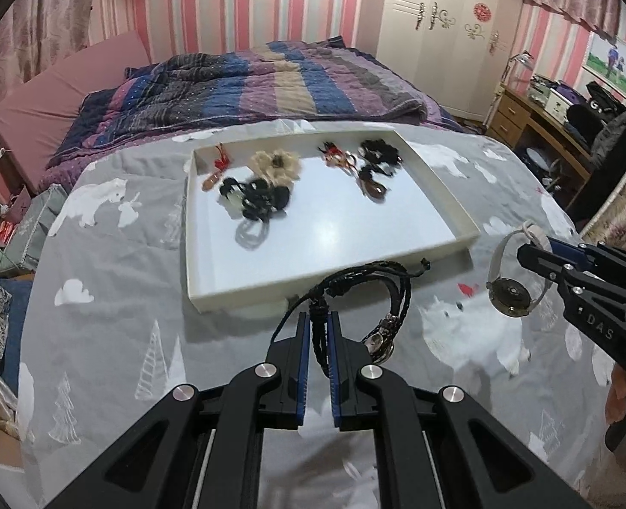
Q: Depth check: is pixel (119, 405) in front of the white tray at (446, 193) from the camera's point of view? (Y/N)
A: Y
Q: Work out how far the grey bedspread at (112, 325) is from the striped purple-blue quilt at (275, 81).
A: 138.1 centimetres
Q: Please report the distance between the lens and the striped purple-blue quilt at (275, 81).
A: 117.5 centimetres
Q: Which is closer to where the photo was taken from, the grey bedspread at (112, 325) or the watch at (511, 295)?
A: the watch
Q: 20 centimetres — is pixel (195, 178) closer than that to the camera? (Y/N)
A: N
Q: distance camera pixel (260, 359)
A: 21.4 centimetres
